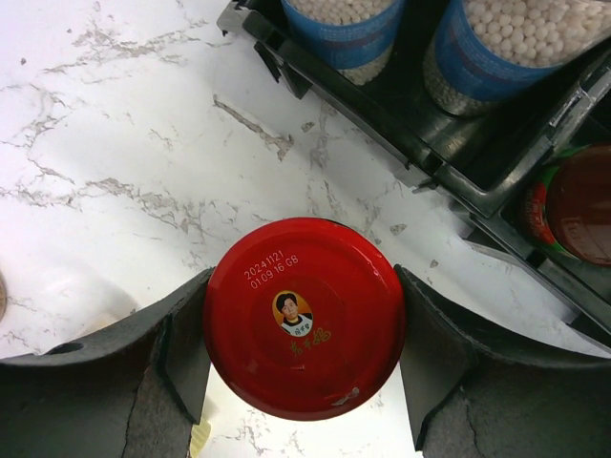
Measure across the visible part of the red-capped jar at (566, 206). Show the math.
Actual size ≈ 4.4 cm
Edges: (566, 152), (566, 254)
Size in the image = 254 − 152 = 102 px
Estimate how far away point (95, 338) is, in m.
0.082
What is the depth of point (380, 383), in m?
0.115
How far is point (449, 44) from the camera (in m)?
0.169
